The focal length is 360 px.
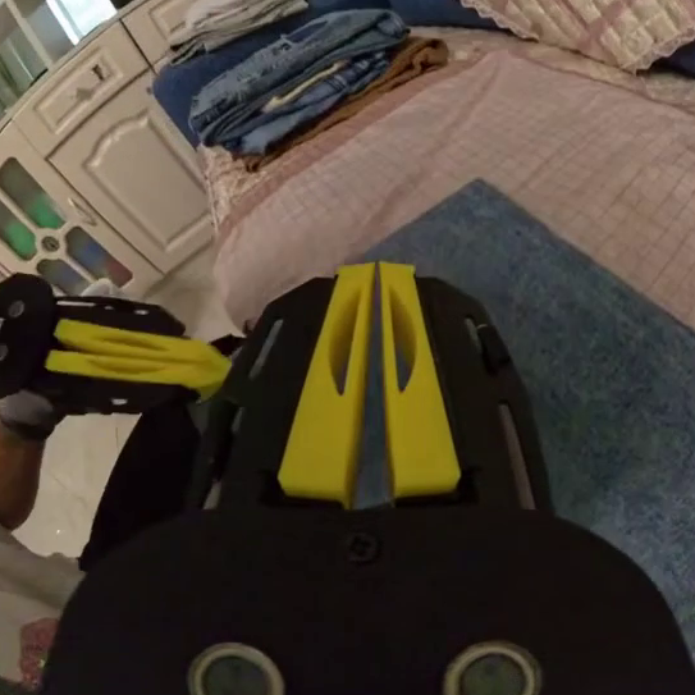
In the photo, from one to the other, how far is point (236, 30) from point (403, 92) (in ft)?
1.73

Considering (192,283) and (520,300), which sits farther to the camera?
(192,283)

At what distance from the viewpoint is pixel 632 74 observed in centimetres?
29.4

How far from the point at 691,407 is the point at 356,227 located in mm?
344

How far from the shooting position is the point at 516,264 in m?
0.25

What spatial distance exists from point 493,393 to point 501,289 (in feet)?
0.65

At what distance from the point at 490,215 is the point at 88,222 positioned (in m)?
1.54

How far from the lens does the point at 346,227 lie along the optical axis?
0.38m

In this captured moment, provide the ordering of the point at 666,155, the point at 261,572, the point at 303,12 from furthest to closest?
the point at 303,12 > the point at 666,155 > the point at 261,572

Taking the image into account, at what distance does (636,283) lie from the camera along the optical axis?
22.1 centimetres

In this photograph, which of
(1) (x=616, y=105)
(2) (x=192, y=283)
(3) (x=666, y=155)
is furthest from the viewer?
(2) (x=192, y=283)

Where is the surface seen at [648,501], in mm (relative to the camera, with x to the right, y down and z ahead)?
(166, 99, 154)

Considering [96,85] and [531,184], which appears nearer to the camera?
[531,184]

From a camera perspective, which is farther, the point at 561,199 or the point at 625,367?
the point at 561,199

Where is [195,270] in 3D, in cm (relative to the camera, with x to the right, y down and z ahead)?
(-69.0, -31.8, 151.7)

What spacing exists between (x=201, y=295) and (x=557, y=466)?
4.798 feet

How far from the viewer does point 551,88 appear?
1.141 ft

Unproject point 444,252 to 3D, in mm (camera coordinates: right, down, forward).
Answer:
(80, -76, 278)

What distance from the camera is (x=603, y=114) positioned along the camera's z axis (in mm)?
292

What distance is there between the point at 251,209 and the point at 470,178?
1.081 ft

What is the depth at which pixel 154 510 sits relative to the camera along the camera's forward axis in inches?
14.45

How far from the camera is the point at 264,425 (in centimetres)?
7.6

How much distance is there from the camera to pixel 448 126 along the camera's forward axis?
1.284 ft
